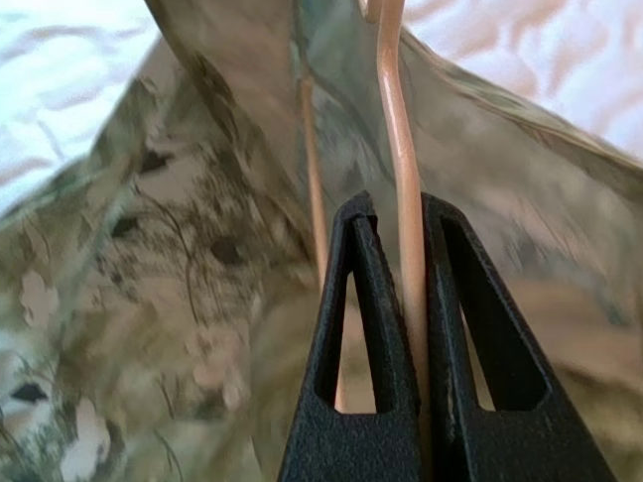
Question: What depth would a depth sensor at the camera report for pixel (204, 456) (centimetres)?
Answer: 37.0 cm.

Question: What depth would a depth sensor at the camera report for pixel (30, 56) (centimetres)?
Answer: 70.2 cm.

Question: What depth would a depth sensor at the camera report for pixel (188, 450) (centimetres)?
Answer: 37.0 cm.

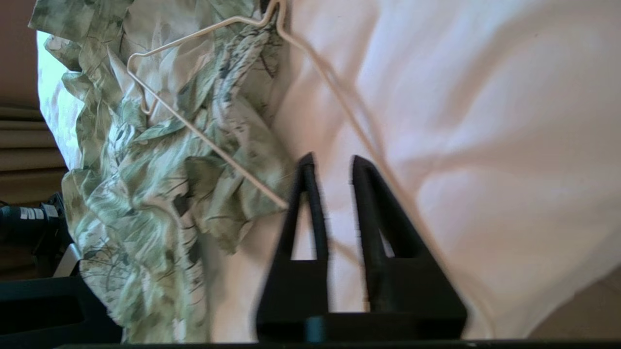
Question: What depth would a depth sensor at the camera report for pixel (116, 241) (centimetres)?
Answer: 38.9 cm.

Question: What depth would a depth sensor at the camera report for pixel (421, 71) (centimetres)?
Answer: 15.2 cm.

Question: What depth would a depth sensor at the camera report for pixel (271, 208) (centimetres)?
Answer: 22.2 cm.

